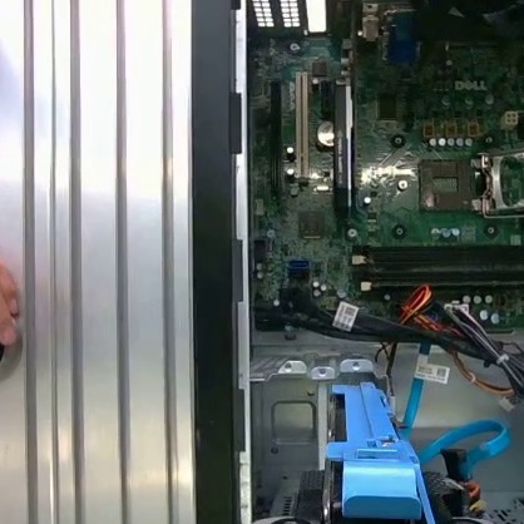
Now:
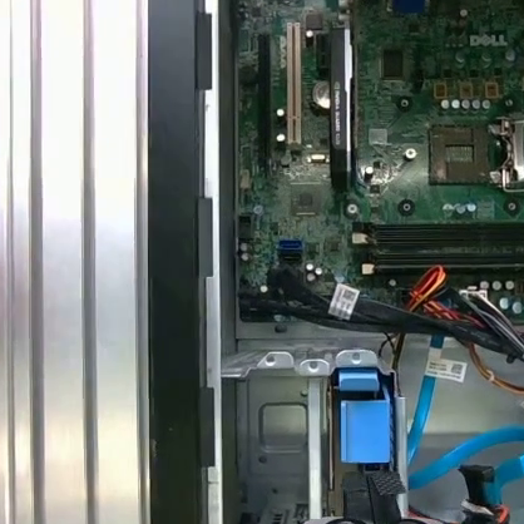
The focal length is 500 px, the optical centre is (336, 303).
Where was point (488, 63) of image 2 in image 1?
[470, 105]
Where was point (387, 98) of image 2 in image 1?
[383, 136]
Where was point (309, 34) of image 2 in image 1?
[314, 81]
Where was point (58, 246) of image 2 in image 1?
[95, 264]
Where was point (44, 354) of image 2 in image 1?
[83, 358]
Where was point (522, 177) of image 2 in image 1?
[499, 205]
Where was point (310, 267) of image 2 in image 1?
[316, 284]
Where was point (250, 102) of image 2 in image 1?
[263, 140]
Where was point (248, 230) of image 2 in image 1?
[263, 251]
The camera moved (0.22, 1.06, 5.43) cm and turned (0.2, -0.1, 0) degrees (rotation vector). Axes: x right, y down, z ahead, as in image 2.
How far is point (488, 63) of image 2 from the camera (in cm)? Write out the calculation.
Same point in image 1: (470, 105)
Lens distortion: small
Without the rotation = (470, 105) rotated by (-0.2, 0.1, 0) degrees = (471, 107)
Shift in y = 107 - 63 = 44 px
Pixels from centre = 107 - 303 = -196 px
Depth = (focal length · move down - pixels from centre · move ahead) / shift = (500 · 1.06 - (-196) · 5.43) / 44 = (530 - (-1064.28)) / 44 = 1594.28 / 44 = 36.2 cm
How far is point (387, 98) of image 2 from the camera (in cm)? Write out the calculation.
Same point in image 1: (383, 136)
Lens distortion: small
Without the rotation = (383, 136) rotated by (-0.2, 0.1, 0) degrees = (384, 138)
Shift in y = 138 - 98 = 40 px
Pixels from centre = 138 - 303 = -165 px
Depth = (focal length · move down - pixels from centre · move ahead) / shift = (500 · 1.06 - (-165) · 5.43) / 40 = (530 - (-895.95)) / 40 = 1425.95 / 40 = 35.6 cm
